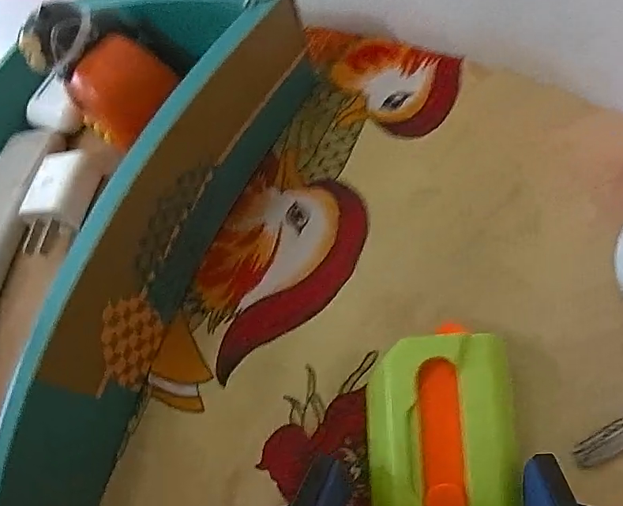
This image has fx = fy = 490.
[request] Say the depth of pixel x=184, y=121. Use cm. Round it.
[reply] 15
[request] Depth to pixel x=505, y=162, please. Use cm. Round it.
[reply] 16
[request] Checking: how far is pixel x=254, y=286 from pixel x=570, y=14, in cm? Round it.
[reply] 15
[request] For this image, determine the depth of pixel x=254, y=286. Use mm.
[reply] 168
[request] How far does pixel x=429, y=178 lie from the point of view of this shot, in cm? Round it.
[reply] 17
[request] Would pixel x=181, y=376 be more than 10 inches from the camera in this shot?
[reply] No
